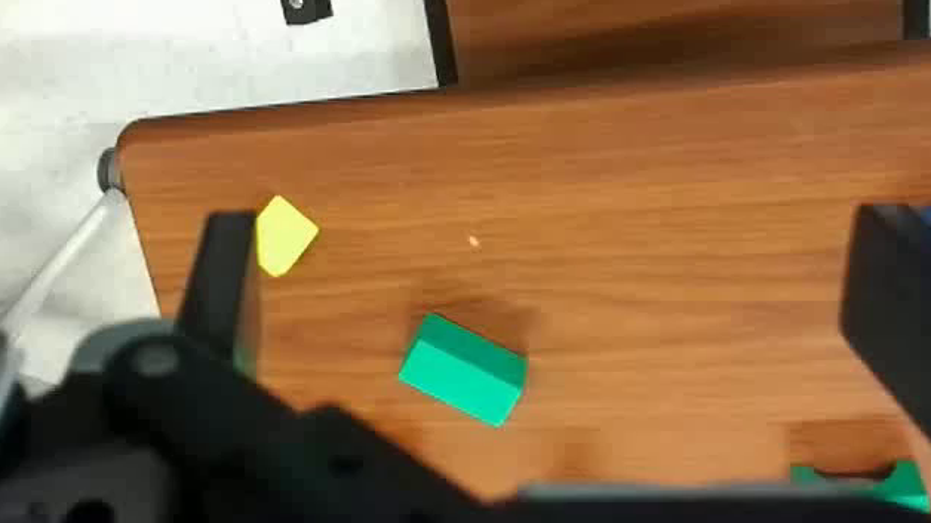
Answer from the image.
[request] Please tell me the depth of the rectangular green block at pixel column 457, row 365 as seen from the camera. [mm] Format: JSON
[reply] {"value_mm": 581}
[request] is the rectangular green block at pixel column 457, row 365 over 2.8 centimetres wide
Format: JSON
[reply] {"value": true}
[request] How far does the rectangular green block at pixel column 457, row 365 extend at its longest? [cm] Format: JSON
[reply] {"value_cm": 6.3}
